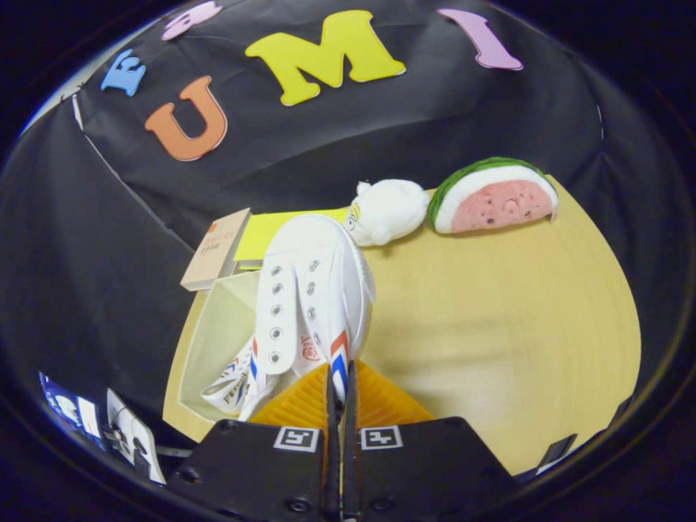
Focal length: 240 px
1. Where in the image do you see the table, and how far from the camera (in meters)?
(498, 325), 0.321 m
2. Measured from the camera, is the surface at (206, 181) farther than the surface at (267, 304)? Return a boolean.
True
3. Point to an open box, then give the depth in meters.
(209, 340), 0.339 m
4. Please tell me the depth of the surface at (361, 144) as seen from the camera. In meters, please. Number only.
0.601
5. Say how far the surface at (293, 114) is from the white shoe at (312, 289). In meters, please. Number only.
0.623
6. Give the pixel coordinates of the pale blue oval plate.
Not visible
